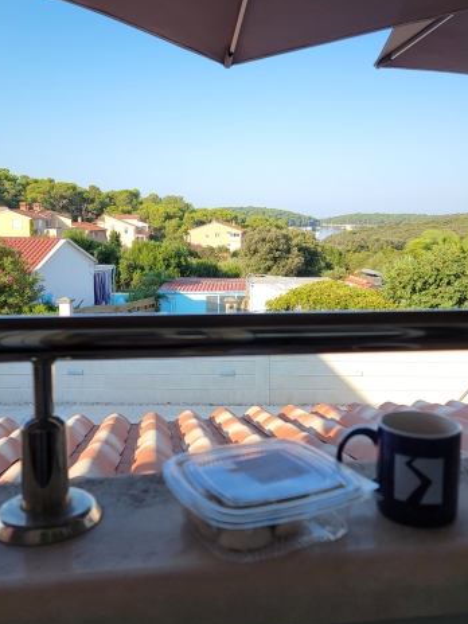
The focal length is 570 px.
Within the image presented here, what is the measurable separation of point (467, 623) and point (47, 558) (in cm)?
42

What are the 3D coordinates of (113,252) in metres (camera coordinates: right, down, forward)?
(-6.17, -3.07, 29.64)

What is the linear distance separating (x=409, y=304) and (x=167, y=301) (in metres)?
15.0

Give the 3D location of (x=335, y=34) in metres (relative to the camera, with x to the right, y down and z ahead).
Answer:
(0.43, -1.17, 2.40)

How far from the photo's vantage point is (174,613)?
0.51 meters

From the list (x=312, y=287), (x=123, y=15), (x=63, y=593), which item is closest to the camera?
(x=63, y=593)

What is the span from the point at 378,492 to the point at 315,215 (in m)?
41.2

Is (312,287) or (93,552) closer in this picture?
(93,552)

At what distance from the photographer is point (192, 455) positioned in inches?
27.0

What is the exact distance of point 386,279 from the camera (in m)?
11.1

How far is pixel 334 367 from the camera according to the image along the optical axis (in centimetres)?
823

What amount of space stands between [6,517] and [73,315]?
22cm

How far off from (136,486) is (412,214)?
4032 cm

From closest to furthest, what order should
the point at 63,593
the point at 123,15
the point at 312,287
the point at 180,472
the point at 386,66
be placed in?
1. the point at 63,593
2. the point at 180,472
3. the point at 123,15
4. the point at 386,66
5. the point at 312,287

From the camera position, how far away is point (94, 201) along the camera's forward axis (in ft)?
143

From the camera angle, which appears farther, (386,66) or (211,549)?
(386,66)

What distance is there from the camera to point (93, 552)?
556 mm

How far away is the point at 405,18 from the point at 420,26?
44 centimetres

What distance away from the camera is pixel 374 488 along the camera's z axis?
0.58 meters

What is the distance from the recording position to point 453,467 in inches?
23.1

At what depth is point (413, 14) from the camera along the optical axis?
227cm

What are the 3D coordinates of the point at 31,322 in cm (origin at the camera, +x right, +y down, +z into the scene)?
(-20, 1, 59)

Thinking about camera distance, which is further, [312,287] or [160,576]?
[312,287]
